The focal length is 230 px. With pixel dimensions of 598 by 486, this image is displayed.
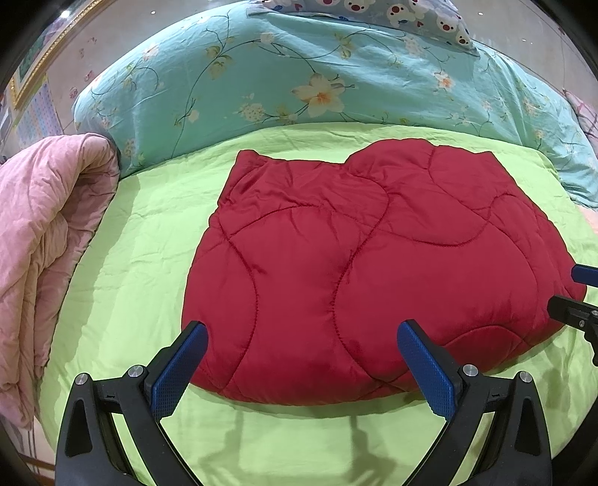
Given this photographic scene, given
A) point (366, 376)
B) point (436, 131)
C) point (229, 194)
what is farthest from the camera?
point (436, 131)

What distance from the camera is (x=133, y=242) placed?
0.39m

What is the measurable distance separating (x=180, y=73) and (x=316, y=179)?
478 millimetres

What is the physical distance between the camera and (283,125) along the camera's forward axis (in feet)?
1.55

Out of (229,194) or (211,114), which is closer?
(229,194)

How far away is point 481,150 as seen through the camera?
0.36 m

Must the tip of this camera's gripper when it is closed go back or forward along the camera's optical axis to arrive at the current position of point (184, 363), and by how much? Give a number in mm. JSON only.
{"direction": "back", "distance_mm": 52}

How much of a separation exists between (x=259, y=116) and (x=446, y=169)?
1.373 feet

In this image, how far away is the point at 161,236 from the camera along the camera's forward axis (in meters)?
0.39

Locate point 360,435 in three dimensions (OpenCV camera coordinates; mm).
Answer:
(54, 173, 155)

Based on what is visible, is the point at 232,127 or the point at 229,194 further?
the point at 232,127

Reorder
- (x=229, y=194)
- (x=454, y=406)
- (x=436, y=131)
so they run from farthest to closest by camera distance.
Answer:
(x=436, y=131) → (x=229, y=194) → (x=454, y=406)

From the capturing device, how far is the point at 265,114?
0.46 metres

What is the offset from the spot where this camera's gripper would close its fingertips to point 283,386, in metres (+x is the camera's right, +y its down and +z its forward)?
(-0.013, 0.069, 0.020)

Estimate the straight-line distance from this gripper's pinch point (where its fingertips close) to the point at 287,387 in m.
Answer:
0.07

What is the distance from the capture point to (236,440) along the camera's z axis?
16.5 cm

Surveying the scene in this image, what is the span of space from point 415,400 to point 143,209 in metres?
0.60

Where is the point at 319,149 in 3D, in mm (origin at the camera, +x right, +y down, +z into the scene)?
(39, -209, 464)

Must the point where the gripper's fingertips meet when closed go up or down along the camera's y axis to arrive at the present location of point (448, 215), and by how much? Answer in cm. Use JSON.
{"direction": "up", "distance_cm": 6.1}

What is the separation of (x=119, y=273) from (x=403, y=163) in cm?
50.1

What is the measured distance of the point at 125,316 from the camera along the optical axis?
28.2cm

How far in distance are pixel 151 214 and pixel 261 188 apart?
1.120 feet

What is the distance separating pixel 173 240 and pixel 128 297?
0.14m

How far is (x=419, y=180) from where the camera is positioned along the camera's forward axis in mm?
206

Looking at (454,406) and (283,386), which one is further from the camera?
(283,386)

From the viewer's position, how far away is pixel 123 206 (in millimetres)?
466

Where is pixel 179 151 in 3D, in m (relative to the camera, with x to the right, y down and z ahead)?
(-0.338, -0.265, 0.538)
